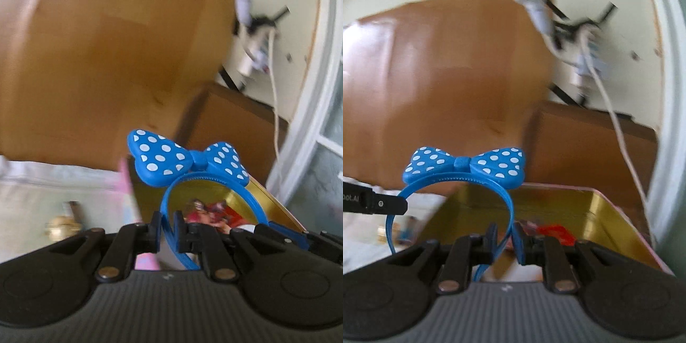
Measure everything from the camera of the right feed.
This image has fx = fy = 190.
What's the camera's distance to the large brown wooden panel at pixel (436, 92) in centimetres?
approximately 40.1 centimeters
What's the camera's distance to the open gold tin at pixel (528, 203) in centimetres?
approximately 41.7 centimeters
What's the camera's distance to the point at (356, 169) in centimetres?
approximately 46.9 centimeters
